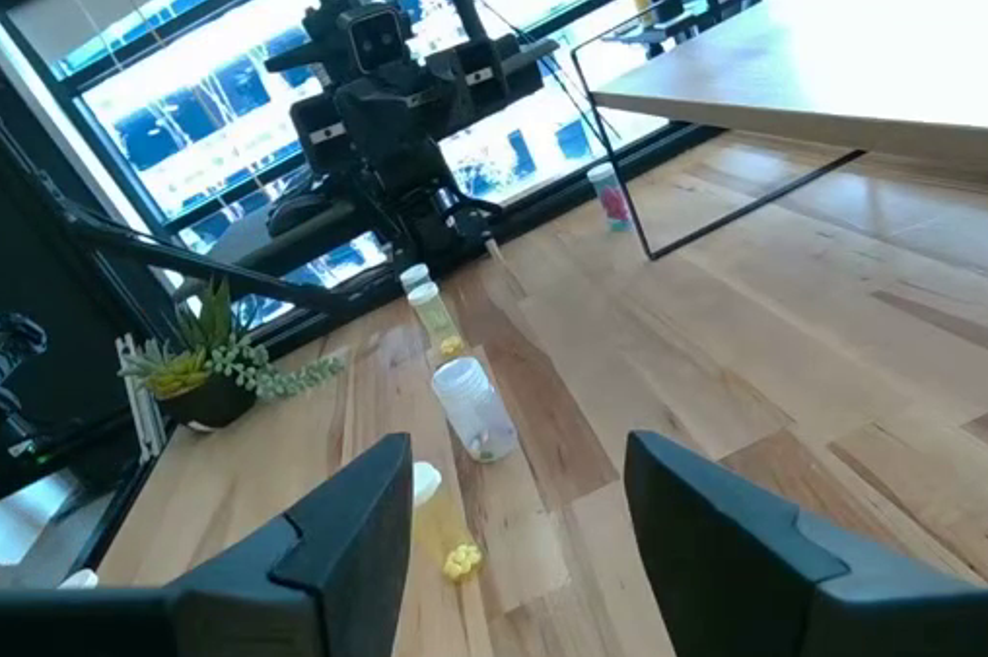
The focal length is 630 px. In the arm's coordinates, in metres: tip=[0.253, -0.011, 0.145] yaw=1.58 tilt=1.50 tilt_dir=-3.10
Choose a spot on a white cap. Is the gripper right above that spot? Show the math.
White cap: pixel (428, 477)
Spot straight below the gripper: below the picture
Offset right in the picture ≈ -0.077 m
Offset up in the picture ≈ 0.155 m
Picture right, in the arm's axes = (cos(yaw), sin(yaw)) = (cos(1.58), sin(1.58)) = (-0.009, 1.000)
Picture up, in the arm's axes = (-sin(yaw), cos(yaw)) = (-1.000, -0.009)
Move = offset right × picture right + offset up × picture up = -0.077 × (-0.009, 1.000) + 0.155 × (-1.000, -0.009) = (-0.154, -0.078) m
Goal = tip + move = (0.253, -0.011) + (-0.154, -0.078) = (0.099, -0.089) m
Length of the move = √((-0.154)² + (-0.078)²) = 0.173 m
Lined up (within 0.02 m)? 0.173 ≥ 0.02, so no
